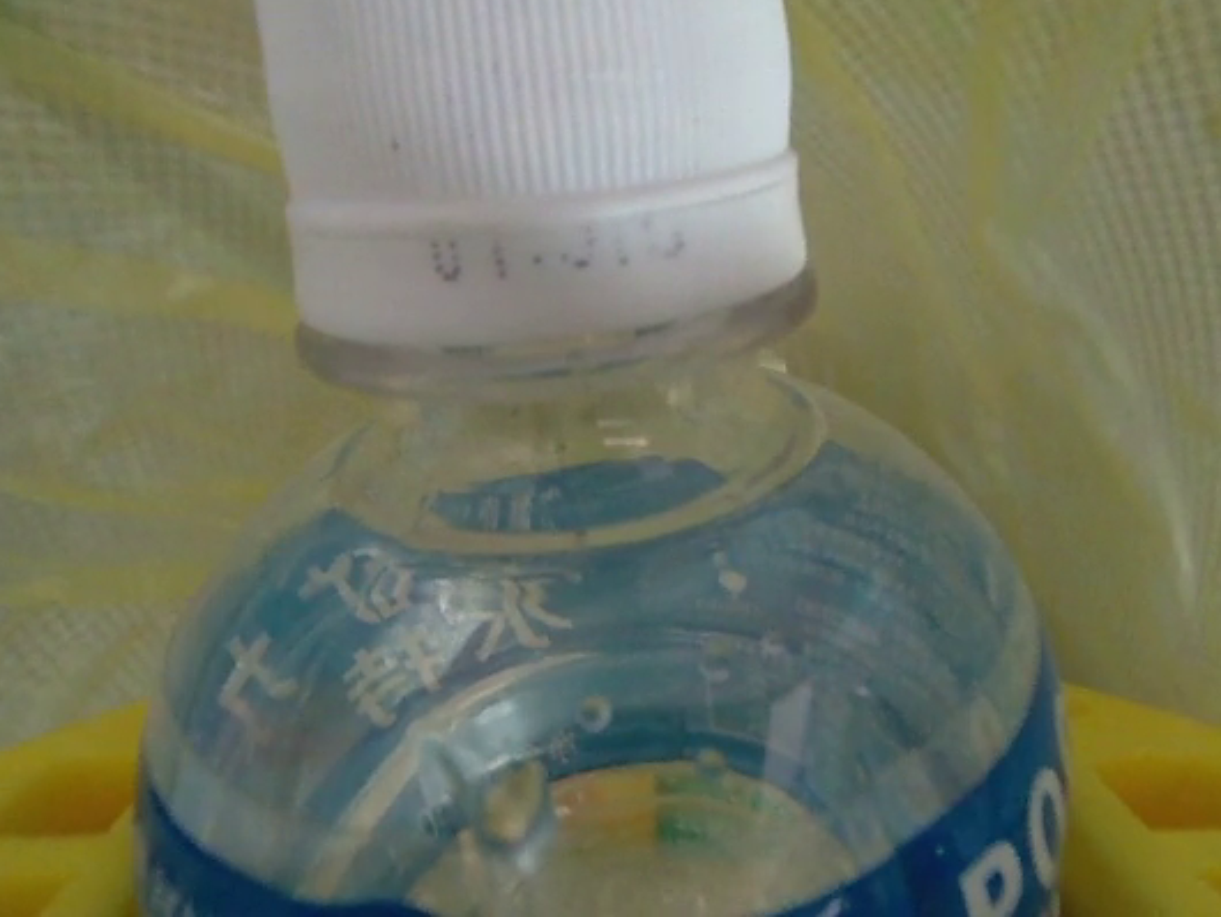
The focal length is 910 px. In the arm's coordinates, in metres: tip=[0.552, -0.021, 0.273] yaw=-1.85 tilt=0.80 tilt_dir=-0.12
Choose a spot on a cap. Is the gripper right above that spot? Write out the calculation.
Cap: pixel (524, 88)
Spot straight below the gripper: (630, 709)
Error right in the picture: about 0.003 m
Error up in the picture: about 0.038 m
Picture right, in the arm's axes = (cos(yaw), sin(yaw)) = (cos(-1.85), sin(-1.85)) = (-0.276, -0.961)
Picture up, in the arm's axes = (-sin(yaw), cos(yaw)) = (0.961, -0.276)
Move = error right * picture right + error up * picture up = 0.003 * (-0.276, -0.961) + 0.038 * (0.961, -0.276) = (0.036, -0.013) m
Goal = tip + move = (0.552, -0.021) + (0.036, -0.013) = (0.588, -0.034) m
Distance to move = sqrt(0.036^2 + (-0.013)^2) = 0.038 m
Lined up (within 0.02 m)? 0.038 >= 0.02, so no
